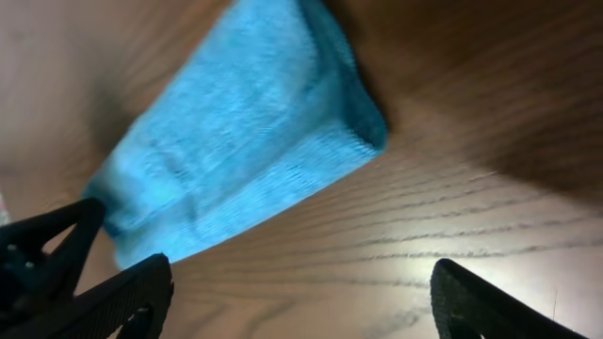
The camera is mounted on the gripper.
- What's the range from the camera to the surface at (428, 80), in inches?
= 5.0
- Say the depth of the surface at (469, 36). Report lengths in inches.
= 4.5
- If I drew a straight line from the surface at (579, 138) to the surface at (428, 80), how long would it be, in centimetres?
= 5.5
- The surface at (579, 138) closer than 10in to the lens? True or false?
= True.
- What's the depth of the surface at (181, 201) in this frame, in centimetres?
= 22.7
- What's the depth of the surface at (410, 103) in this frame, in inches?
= 5.2
